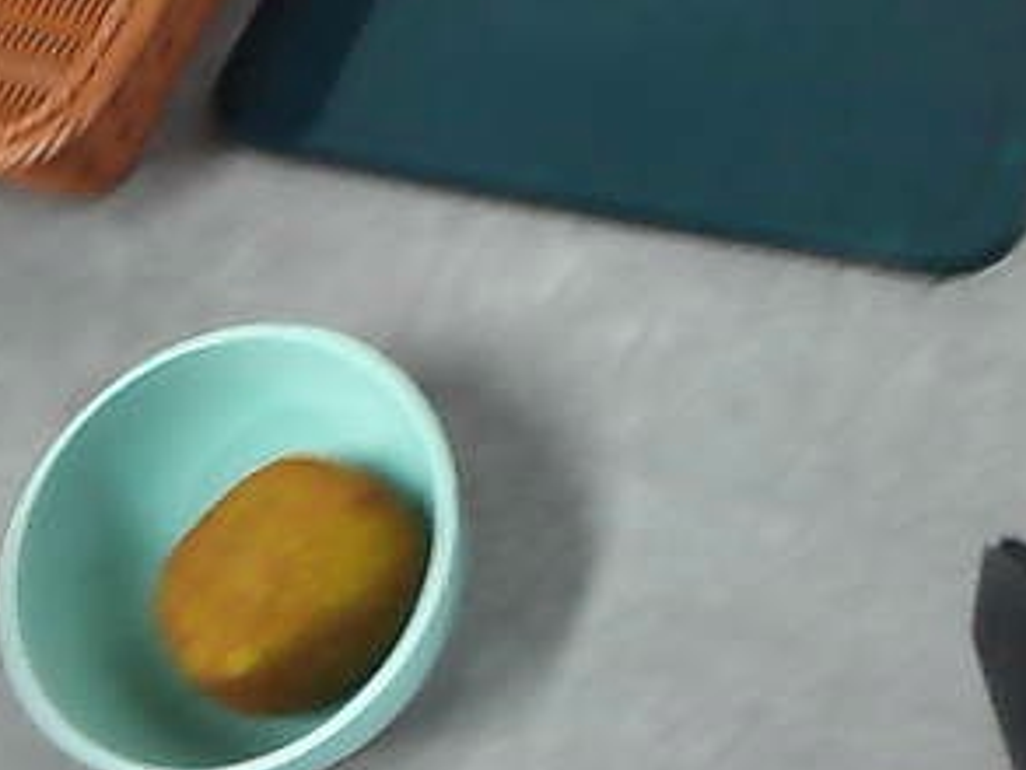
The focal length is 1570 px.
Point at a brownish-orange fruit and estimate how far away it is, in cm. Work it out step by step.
Location: (285, 596)
Opposite edges: (196, 686), (391, 490)
Size in the image = √((391 − 196)² + (686 − 490)²) = 276 px
True size ≈ 6.9 cm
Distance from the camera = focal length × true size / size in the image = 1570 × 6.9 / 276 = 39.2 cm
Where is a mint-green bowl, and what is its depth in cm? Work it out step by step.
Location: (239, 397)
Opposite edges: (1, 558), (463, 558)
Size in the image = 463 − 1 = 462 px
True size ≈ 12.0 cm
Distance from the camera = focal length × true size / size in the image = 1570 × 12.0 / 462 = 40.8 cm
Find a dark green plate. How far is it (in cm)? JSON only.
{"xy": [775, 36], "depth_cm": 48.7}
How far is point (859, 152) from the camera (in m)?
0.454
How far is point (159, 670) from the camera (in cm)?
41.8
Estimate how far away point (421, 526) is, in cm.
41.4
